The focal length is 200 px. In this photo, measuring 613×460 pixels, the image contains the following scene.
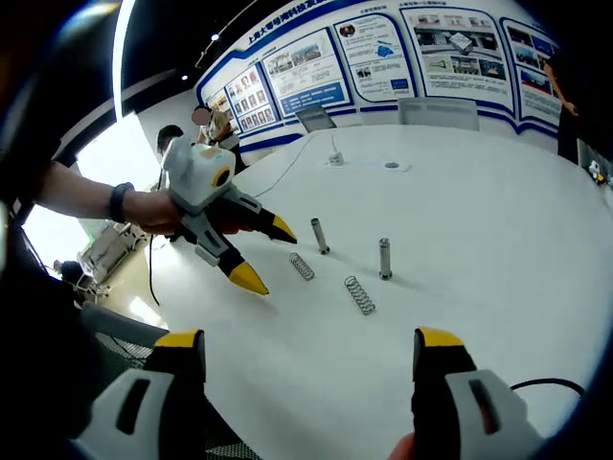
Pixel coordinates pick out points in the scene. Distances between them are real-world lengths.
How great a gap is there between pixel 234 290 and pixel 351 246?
195 mm

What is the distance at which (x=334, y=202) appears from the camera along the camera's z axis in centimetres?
40.8

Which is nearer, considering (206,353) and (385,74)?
(206,353)

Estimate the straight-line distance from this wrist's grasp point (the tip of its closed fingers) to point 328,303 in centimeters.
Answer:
11.1

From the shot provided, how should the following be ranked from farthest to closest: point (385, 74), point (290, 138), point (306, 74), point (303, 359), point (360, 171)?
point (290, 138), point (306, 74), point (385, 74), point (360, 171), point (303, 359)

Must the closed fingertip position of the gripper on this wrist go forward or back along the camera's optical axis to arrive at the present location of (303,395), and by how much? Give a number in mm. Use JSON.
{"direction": "forward", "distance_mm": 27}

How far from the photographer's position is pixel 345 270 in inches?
10.45

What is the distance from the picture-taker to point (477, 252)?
0.680 feet

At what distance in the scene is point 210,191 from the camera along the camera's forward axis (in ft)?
0.645

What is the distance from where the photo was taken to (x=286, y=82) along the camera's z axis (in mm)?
2147

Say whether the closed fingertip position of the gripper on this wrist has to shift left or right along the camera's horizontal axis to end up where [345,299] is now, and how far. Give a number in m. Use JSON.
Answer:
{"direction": "right", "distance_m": 0.038}

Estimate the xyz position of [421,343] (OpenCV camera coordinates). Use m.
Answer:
(0.057, 0.054, 0.081)

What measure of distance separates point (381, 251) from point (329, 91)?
2484 mm

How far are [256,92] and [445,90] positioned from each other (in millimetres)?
2685

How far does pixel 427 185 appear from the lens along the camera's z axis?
363mm

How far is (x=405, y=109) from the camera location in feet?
2.635

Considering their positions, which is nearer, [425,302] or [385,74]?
[425,302]

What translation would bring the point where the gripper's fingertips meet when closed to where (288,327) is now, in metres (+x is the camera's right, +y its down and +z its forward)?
(-0.030, 0.045, 0.096)

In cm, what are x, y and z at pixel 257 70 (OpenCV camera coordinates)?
(-80.2, -251.6, 218.8)

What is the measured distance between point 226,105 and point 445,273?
427.9cm

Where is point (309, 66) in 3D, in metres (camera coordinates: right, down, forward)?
(-0.006, -2.082, 1.808)

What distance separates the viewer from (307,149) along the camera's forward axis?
820 mm

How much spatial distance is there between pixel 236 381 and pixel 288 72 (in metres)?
2.984

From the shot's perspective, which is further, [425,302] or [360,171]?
[360,171]

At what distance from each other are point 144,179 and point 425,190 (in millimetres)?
4715

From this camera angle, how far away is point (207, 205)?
8.65 inches

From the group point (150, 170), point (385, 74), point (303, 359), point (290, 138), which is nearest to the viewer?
point (303, 359)
